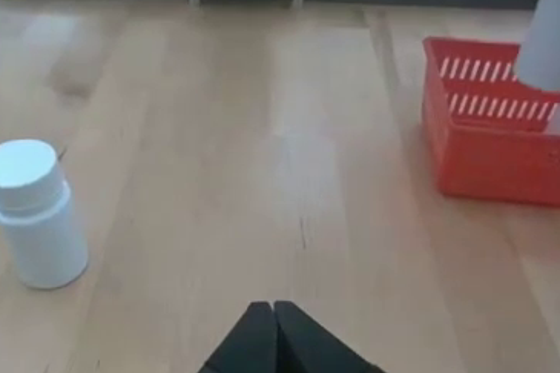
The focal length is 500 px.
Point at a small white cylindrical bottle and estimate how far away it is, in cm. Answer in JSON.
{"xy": [19, 171], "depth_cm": 22.8}
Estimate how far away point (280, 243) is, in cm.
29.5
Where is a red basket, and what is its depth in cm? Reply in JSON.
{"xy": [500, 161], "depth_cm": 28.6}
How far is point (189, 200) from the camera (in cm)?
32.0
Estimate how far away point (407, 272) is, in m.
0.281
